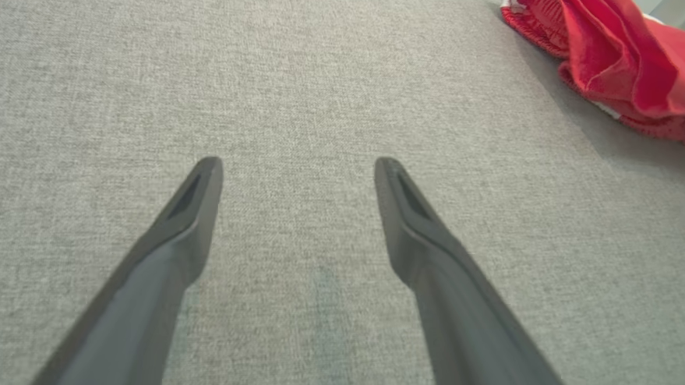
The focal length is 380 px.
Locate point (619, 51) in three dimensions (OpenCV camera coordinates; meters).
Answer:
(0.160, -0.082, 0.233)

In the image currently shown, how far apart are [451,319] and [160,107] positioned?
129 mm

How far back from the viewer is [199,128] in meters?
0.146

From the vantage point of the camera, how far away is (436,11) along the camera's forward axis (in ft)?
0.892

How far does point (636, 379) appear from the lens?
176 mm

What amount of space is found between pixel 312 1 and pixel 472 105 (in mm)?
112

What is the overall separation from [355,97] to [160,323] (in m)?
0.143

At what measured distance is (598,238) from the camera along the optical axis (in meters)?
0.202

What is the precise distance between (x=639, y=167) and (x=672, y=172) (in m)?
0.031

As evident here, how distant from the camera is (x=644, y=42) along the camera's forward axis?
0.226 metres

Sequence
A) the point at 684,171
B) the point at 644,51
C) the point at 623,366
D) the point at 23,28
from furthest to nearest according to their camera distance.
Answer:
the point at 684,171 > the point at 644,51 > the point at 623,366 > the point at 23,28

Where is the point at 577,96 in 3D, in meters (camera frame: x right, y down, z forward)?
(0.155, -0.064, 0.268)

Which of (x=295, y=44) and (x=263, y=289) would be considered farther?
(x=295, y=44)

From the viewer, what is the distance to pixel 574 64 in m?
0.243

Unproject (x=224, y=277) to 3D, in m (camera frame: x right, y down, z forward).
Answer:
(-0.039, 0.028, 0.125)

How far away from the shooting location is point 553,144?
225 millimetres

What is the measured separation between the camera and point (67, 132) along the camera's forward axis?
124mm

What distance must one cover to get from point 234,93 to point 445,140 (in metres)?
0.104

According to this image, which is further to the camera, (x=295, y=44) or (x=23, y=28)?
(x=295, y=44)

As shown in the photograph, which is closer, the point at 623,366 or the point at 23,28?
the point at 23,28

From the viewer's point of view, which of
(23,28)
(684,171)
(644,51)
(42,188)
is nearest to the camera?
(42,188)

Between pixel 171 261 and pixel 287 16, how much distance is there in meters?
0.174

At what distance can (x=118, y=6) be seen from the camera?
0.164 meters
